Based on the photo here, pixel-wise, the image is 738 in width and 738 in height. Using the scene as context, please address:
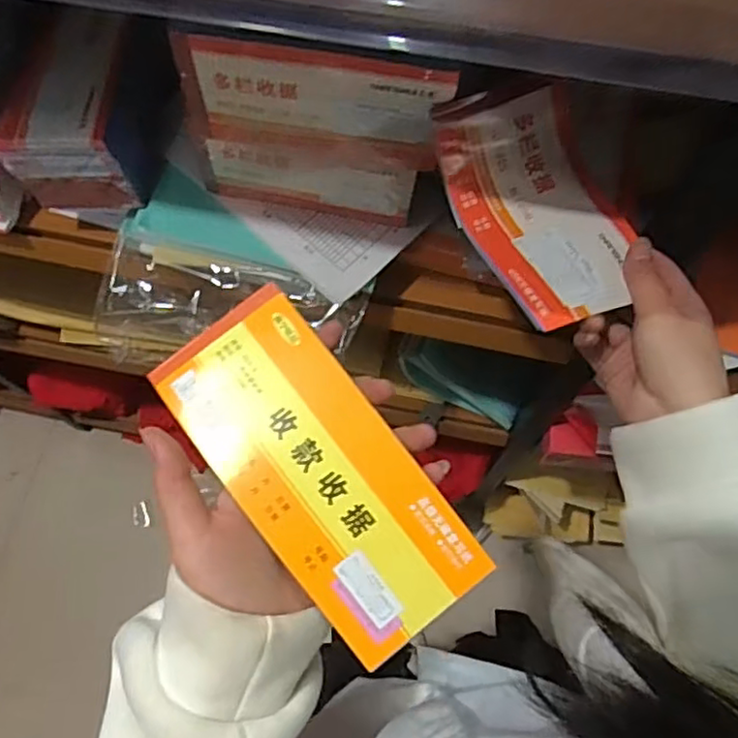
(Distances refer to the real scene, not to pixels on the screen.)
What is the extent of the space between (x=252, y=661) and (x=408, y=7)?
0.350 meters

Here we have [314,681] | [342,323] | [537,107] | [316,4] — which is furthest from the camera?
[342,323]

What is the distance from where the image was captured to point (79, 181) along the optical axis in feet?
1.780

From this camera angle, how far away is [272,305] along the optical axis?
1.031 feet

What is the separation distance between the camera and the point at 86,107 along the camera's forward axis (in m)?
0.501

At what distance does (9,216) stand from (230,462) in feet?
1.435

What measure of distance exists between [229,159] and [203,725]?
39.8cm

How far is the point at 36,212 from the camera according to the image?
618 millimetres

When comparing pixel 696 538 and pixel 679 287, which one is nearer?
pixel 696 538

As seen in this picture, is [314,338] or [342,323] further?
[342,323]

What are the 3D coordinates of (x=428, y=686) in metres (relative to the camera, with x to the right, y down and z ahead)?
(0.041, 0.220, 0.450)

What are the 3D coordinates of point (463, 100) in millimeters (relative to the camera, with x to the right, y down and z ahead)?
(59, -169, 407)

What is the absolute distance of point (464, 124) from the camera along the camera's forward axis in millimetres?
414

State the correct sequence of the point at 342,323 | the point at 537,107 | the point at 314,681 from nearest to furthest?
the point at 314,681 < the point at 537,107 < the point at 342,323

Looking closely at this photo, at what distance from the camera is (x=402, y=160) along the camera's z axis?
0.484 metres

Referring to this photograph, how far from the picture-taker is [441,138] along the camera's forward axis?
0.414 m

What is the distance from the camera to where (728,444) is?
32.2 cm

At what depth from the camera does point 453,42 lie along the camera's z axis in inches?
14.62

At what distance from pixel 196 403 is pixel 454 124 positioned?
0.244 meters

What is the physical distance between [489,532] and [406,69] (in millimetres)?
1024

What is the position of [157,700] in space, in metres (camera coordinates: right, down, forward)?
(-0.091, 0.142, 0.278)

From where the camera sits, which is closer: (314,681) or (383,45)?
(314,681)
